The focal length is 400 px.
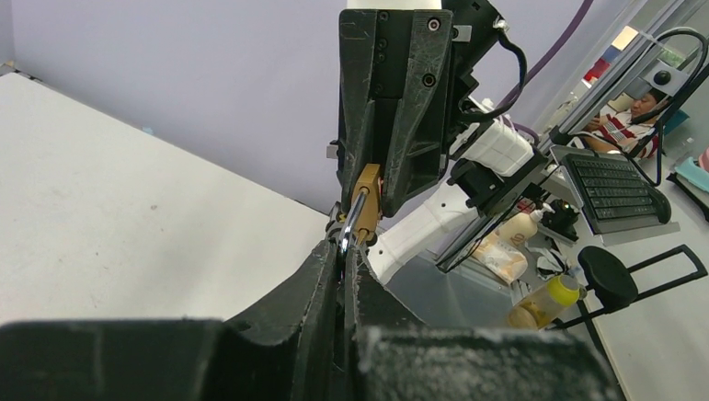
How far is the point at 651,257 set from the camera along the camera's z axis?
6.588 feet

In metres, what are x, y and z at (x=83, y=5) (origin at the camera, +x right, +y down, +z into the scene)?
(-0.509, -0.367, 0.744)

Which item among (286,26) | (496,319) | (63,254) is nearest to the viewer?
(63,254)

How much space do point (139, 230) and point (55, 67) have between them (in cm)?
44.9

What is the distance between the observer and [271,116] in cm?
83.2

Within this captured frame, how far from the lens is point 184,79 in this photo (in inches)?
31.73

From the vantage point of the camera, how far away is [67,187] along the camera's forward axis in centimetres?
65.9

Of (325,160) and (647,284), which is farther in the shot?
(647,284)

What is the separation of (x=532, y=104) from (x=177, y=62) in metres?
0.72

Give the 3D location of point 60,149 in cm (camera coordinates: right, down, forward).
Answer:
(-52.5, -9.1, 70.5)

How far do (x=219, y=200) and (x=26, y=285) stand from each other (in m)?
0.34

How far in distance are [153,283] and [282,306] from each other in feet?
2.00

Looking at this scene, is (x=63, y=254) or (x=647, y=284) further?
(x=647, y=284)

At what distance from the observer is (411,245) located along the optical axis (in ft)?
1.98

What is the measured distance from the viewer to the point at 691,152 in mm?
2398

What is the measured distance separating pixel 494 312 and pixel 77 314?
0.82m

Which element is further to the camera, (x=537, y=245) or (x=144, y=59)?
(x=537, y=245)

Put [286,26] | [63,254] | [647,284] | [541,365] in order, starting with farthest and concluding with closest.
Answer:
[647,284] → [286,26] → [63,254] → [541,365]

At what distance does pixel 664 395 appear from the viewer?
77.34 inches

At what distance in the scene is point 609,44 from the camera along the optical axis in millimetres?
720

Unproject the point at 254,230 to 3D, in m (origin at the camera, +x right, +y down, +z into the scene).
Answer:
(-0.195, 0.059, 0.778)

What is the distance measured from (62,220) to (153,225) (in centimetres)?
12.9

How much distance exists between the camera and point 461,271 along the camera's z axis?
0.99 meters
